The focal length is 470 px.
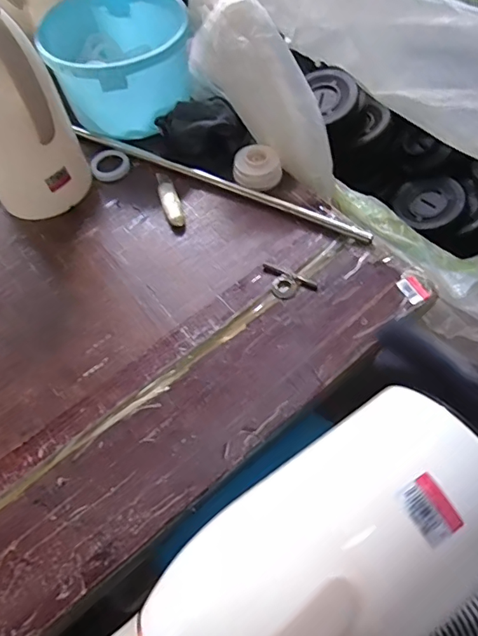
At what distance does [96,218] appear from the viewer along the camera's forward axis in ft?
2.113

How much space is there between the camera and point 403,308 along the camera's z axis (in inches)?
21.60

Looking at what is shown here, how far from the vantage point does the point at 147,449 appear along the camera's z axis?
47.6cm

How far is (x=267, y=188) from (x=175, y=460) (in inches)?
15.31

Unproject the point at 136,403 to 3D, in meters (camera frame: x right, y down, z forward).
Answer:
(-0.111, 0.092, 0.502)

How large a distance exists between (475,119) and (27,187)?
22.81 inches

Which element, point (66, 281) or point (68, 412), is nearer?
point (68, 412)

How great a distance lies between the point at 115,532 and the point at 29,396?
0.179 metres

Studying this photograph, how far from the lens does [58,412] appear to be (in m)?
0.500

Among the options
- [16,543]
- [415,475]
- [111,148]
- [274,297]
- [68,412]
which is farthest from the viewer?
[111,148]

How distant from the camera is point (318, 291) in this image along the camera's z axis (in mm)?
566

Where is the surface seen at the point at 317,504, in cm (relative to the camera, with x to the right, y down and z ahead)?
(5.3, 12.6, 31.4)

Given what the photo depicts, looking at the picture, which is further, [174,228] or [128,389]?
[174,228]

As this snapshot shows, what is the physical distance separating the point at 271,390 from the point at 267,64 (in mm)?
411

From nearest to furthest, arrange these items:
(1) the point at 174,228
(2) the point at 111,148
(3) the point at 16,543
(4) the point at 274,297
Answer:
(3) the point at 16,543, (4) the point at 274,297, (1) the point at 174,228, (2) the point at 111,148

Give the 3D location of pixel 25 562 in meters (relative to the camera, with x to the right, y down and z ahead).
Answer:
(-0.196, 0.224, 0.427)

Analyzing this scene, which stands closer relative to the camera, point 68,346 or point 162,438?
point 162,438

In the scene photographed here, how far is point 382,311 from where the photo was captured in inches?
21.69

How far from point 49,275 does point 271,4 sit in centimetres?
51.0

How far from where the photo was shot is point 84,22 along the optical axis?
28.40 inches

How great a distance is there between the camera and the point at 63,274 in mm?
594

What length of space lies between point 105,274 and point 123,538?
0.310 meters

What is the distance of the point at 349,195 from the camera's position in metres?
0.676
